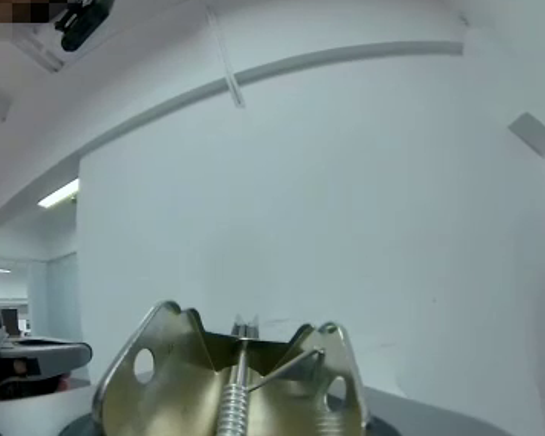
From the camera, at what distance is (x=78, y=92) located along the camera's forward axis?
1284 millimetres

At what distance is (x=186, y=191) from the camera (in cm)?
95.5

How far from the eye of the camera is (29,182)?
1148 mm

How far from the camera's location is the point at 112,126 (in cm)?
108.4

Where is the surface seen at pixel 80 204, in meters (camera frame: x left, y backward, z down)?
(1.077, -1.051, -0.118)

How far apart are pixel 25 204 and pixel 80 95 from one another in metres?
1.03

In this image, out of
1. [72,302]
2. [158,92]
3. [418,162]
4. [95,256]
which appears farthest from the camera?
[72,302]

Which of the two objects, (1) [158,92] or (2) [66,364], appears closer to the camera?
(2) [66,364]

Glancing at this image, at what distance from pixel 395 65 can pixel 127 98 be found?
140.5 cm

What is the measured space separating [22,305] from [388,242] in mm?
5998

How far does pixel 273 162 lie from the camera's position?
933 millimetres

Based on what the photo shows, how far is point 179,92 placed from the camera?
3.462 feet

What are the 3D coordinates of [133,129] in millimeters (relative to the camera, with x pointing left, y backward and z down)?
(738, -1116, -517)

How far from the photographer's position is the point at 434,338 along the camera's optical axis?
671mm

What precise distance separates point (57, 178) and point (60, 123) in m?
0.42

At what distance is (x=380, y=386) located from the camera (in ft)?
2.13

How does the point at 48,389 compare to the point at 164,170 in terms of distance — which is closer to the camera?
the point at 48,389

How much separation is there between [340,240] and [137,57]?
166.1 cm

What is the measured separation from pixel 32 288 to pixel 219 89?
510.3cm

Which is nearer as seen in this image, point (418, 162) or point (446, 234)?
point (446, 234)

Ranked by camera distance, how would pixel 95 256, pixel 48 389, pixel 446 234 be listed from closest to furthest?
pixel 48 389
pixel 446 234
pixel 95 256

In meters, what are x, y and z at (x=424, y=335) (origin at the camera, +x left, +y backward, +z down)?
(-0.543, -0.680, 0.381)

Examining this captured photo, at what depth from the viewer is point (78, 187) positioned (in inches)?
42.83
